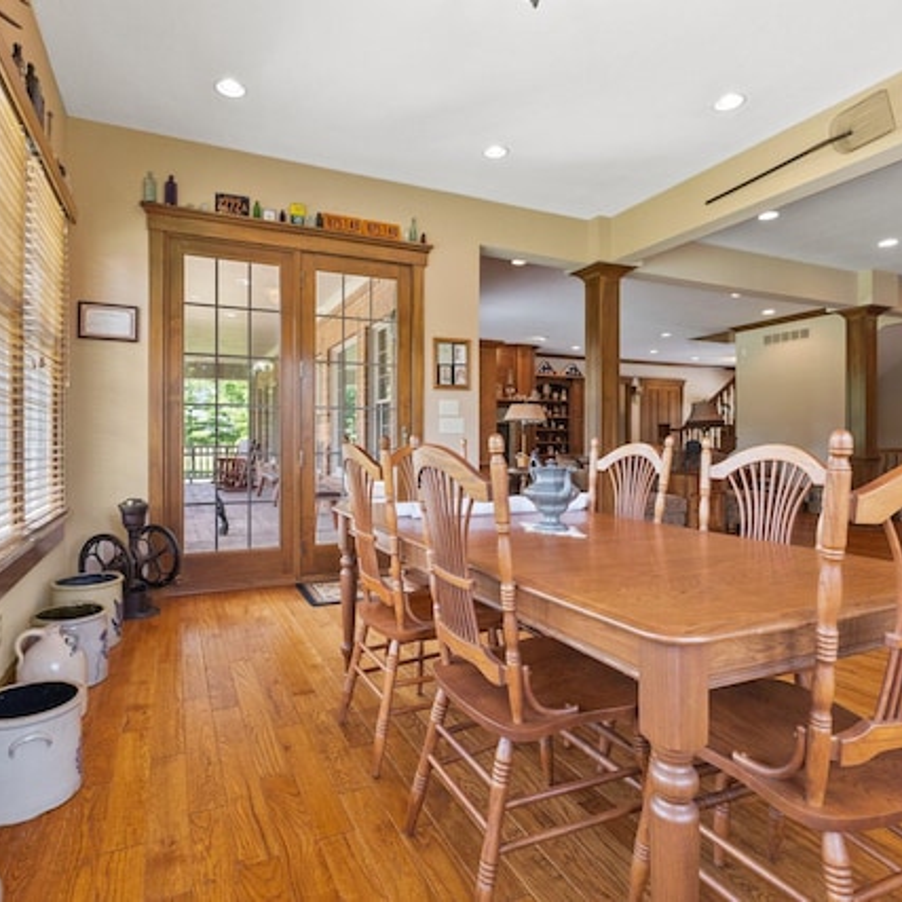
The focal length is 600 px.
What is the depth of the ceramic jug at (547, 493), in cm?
198.5
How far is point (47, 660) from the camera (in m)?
2.03
